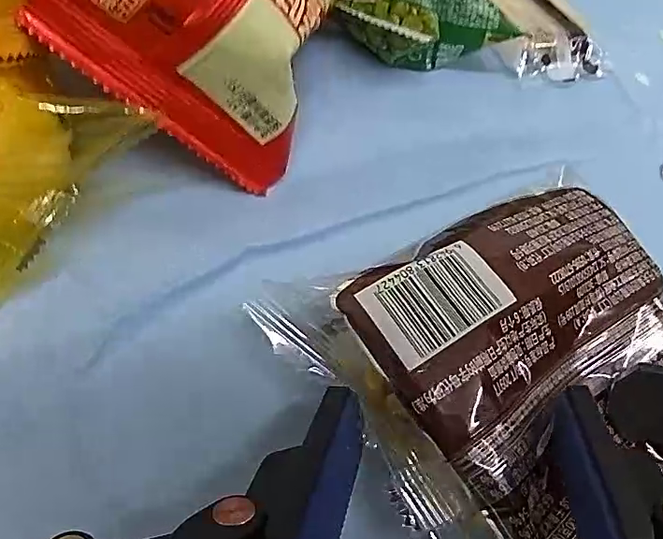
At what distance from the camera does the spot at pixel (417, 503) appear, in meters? I'd say 0.127 meters.
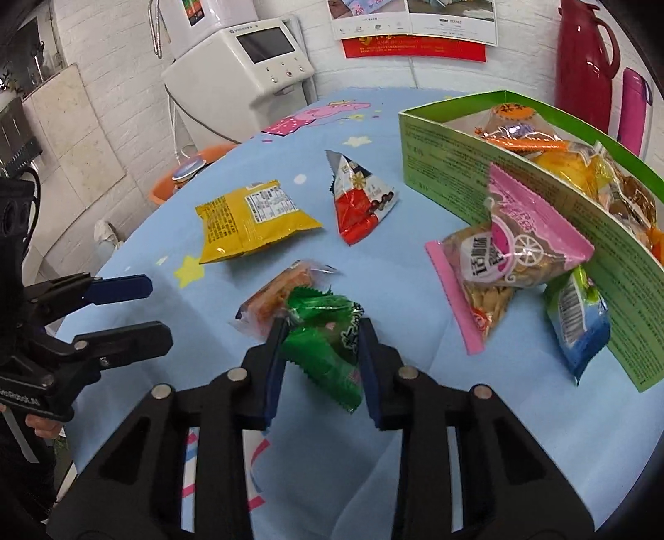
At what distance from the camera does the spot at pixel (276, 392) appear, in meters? I'd say 0.082 meters.
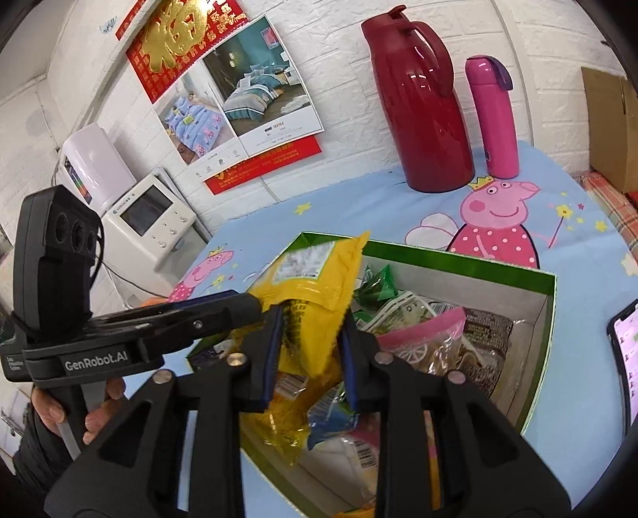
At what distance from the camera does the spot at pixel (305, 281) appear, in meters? I'd say 0.117 meters.
